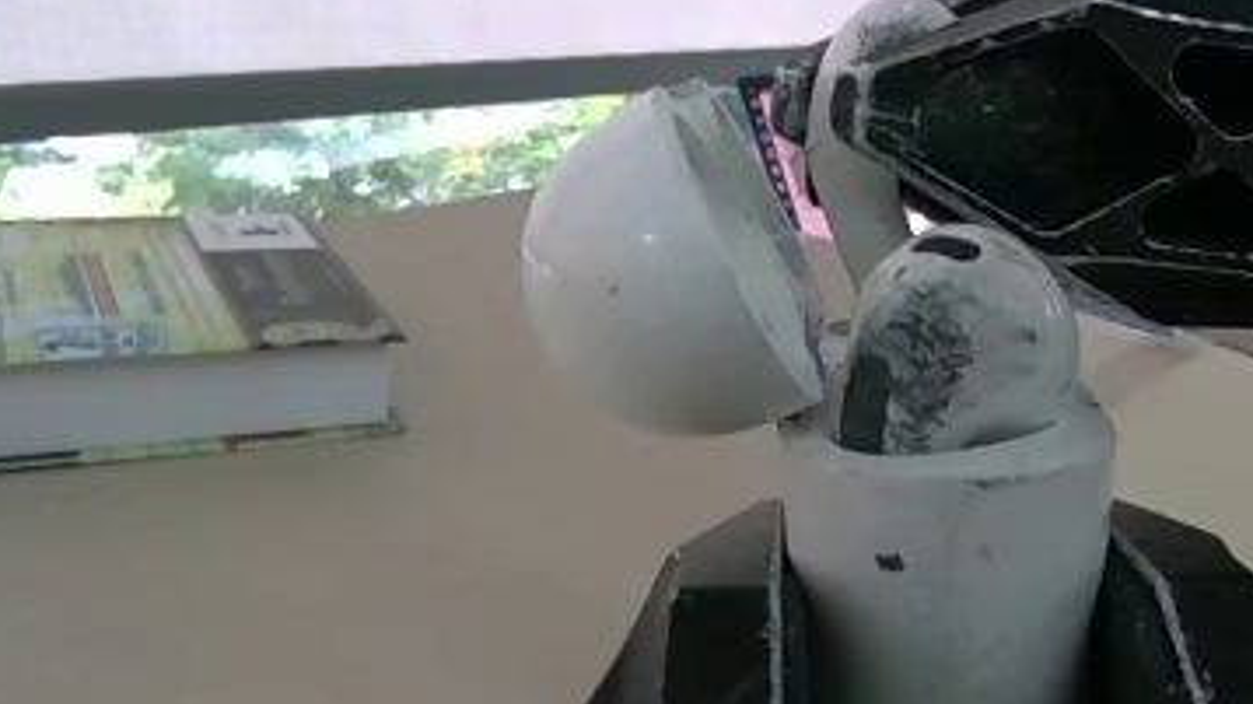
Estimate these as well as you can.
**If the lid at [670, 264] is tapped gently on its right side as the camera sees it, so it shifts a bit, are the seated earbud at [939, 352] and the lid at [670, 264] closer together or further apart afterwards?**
Further apart.

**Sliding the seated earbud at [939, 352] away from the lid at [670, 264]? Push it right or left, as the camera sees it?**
Right.

